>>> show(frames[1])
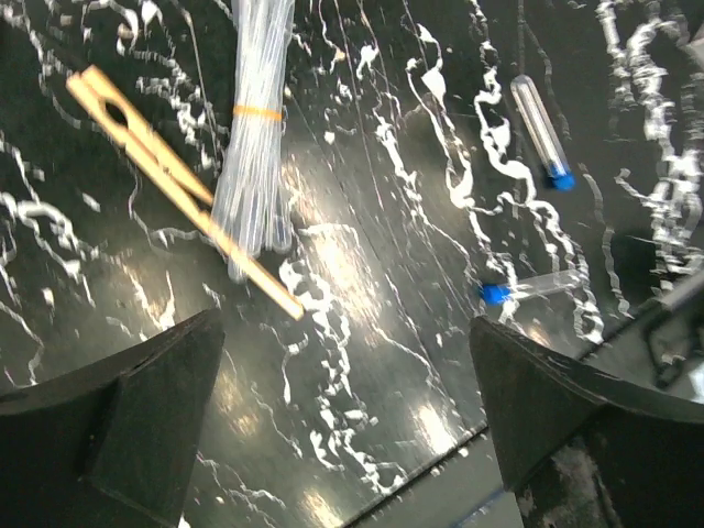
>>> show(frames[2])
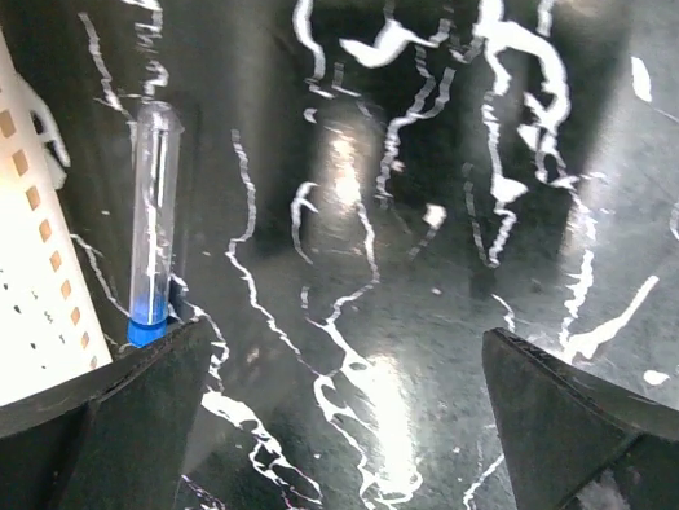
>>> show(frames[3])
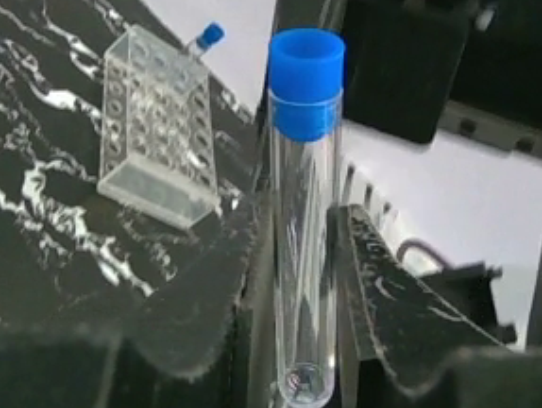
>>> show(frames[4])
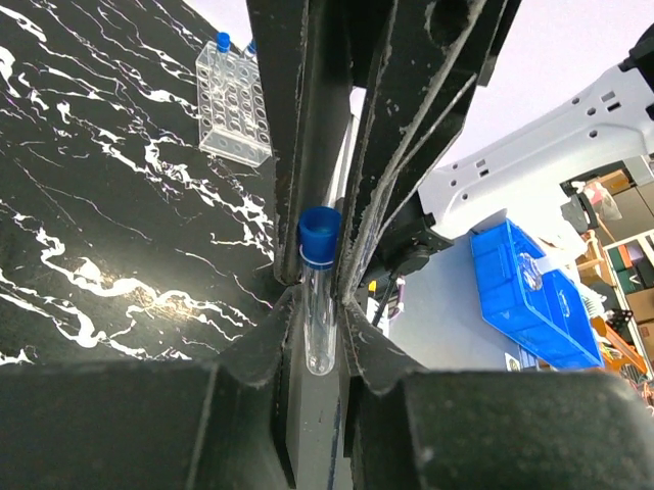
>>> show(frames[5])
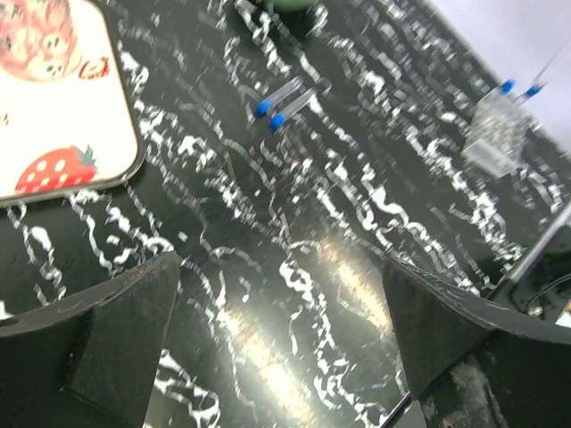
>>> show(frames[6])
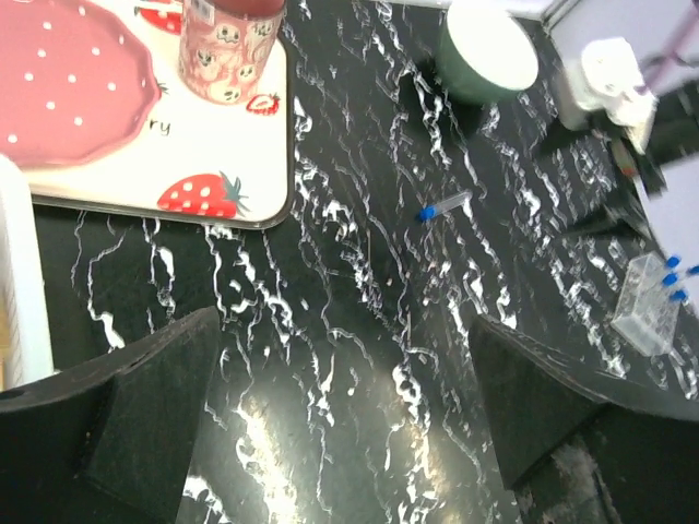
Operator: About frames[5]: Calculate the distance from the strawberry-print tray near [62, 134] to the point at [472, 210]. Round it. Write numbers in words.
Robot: fifty-five centimetres
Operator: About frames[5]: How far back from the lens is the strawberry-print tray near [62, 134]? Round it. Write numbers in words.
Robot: thirty-eight centimetres
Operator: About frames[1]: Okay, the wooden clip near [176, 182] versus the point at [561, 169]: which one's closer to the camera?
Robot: the wooden clip near [176, 182]
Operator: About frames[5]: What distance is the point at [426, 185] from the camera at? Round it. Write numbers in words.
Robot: fifty-one centimetres
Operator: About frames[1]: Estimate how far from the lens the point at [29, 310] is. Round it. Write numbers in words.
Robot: twenty-four centimetres
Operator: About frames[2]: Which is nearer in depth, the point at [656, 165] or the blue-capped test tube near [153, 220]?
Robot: the point at [656, 165]
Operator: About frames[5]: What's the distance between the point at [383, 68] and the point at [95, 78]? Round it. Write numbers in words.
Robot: forty-two centimetres
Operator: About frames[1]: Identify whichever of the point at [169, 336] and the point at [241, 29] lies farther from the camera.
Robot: the point at [241, 29]
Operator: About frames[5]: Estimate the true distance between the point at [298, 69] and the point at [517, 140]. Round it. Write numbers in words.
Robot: thirty-seven centimetres
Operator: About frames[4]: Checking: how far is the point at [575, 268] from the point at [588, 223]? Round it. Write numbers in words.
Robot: eighty-three centimetres
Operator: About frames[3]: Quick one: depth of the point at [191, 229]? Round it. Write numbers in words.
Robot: fifty-three centimetres
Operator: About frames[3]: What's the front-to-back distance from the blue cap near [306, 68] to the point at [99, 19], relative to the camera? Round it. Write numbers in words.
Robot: forty-six centimetres
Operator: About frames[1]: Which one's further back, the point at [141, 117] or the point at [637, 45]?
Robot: the point at [637, 45]
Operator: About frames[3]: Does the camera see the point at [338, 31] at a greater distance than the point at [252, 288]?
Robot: yes
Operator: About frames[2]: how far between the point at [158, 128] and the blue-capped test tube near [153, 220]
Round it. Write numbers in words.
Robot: three centimetres
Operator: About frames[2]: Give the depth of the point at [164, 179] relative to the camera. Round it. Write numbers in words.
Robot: sixteen centimetres
